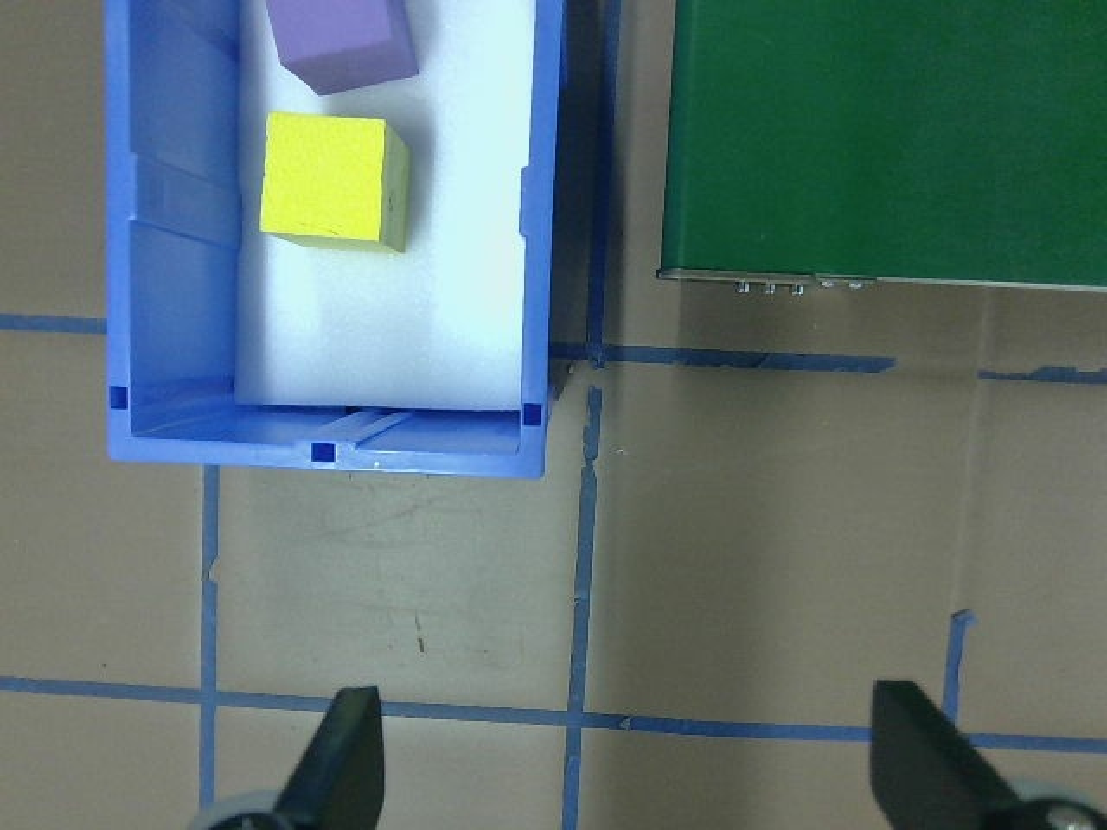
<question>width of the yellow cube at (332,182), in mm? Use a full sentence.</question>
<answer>The estimated width of the yellow cube at (332,182) is 75 millimetres.</answer>
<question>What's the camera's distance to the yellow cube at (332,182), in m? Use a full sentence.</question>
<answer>From the viewpoint of this photo, the yellow cube at (332,182) is 0.396 metres away.</answer>
